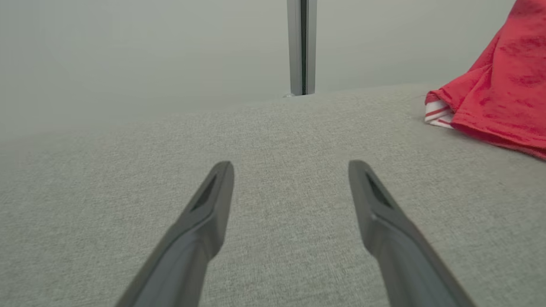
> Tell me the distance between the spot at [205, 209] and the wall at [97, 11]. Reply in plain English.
The 3D distance between the spot at [205, 209] and the wall at [97, 11] comes to 66.6 cm.
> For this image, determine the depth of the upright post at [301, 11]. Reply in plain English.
The camera is separated from the upright post at [301, 11] by 62.7 cm.
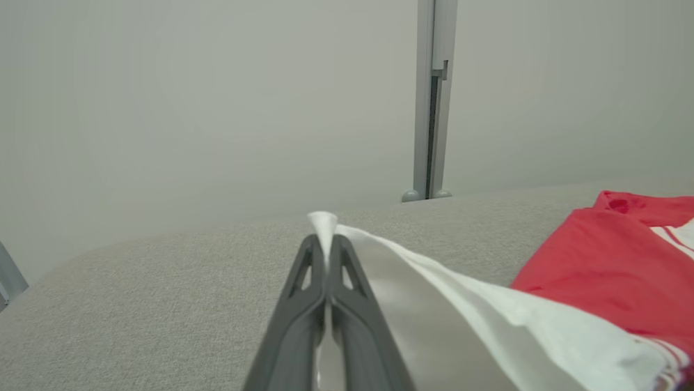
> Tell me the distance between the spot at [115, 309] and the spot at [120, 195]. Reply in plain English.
The 3D distance between the spot at [115, 309] and the spot at [120, 195] comes to 51.0 cm.
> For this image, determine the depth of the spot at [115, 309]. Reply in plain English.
The camera is separated from the spot at [115, 309] by 27.7 cm.
